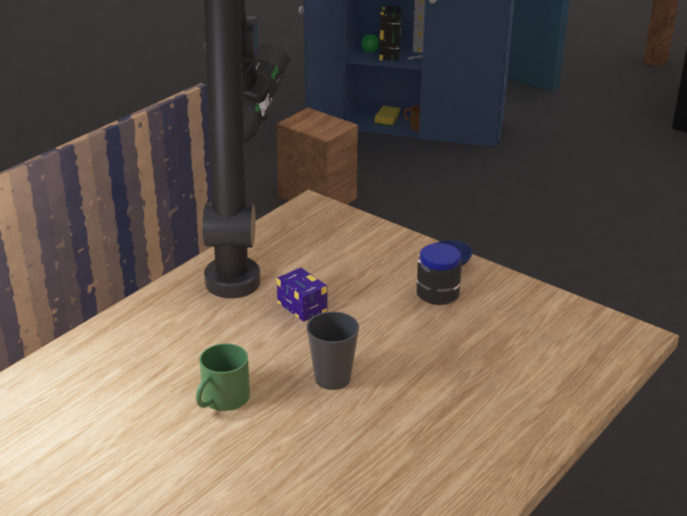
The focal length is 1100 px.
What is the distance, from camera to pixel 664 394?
287.9 cm

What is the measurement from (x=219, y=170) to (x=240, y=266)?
7.94 inches

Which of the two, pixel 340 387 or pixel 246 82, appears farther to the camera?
pixel 246 82

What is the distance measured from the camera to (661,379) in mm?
2930

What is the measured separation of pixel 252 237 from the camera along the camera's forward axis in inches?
82.05

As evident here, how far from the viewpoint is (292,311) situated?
2.084 m

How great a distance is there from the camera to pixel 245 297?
213.4cm

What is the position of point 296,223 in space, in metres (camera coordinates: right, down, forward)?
(-0.101, -0.075, 2.372)

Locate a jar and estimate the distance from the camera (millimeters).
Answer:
(439, 273), 2070 millimeters

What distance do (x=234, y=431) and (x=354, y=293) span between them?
1.473ft

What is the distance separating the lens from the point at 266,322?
206.2cm

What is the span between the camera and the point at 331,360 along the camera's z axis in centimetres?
185.3

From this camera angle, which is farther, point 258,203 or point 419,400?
point 258,203

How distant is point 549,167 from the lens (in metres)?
3.950

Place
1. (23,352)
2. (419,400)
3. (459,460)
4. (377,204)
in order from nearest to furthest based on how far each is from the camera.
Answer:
(459,460)
(419,400)
(23,352)
(377,204)

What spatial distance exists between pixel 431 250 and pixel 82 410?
0.711 metres

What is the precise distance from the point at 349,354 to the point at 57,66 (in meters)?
3.248

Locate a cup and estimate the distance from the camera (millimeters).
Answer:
(332,354), 1844 millimeters

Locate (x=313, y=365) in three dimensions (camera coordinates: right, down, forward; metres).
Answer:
(-0.051, 0.183, 1.886)
